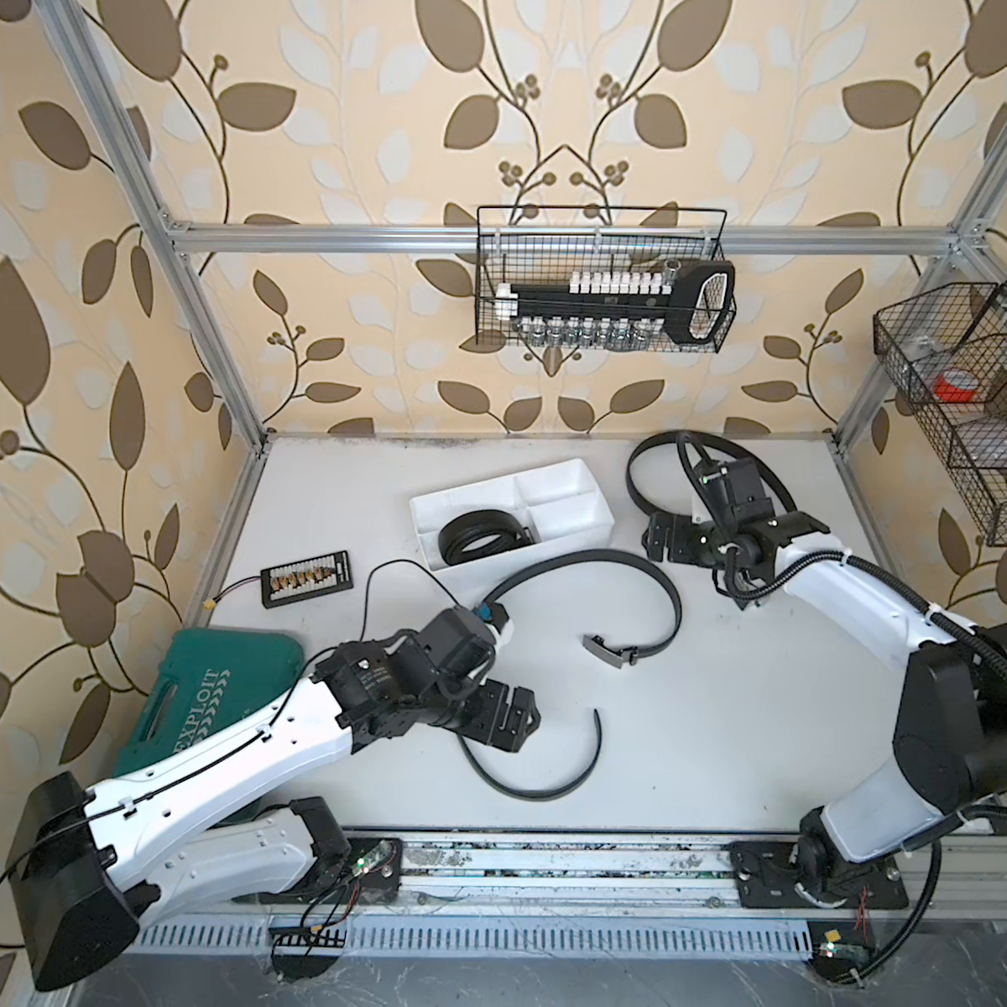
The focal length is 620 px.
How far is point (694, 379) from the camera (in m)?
1.16
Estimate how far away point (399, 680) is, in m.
0.54
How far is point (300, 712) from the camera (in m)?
0.50
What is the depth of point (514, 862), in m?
0.77
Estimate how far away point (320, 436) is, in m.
1.24
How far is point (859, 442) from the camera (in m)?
1.24
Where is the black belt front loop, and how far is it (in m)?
(459, 539), 0.952 m
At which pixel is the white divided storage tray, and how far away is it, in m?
(560, 502), 1.045 m
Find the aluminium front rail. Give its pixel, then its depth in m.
(387, 879), 0.745 m
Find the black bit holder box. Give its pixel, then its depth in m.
(310, 577), 1.003 m
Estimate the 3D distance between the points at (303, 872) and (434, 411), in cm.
80.6
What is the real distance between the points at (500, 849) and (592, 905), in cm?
12.5
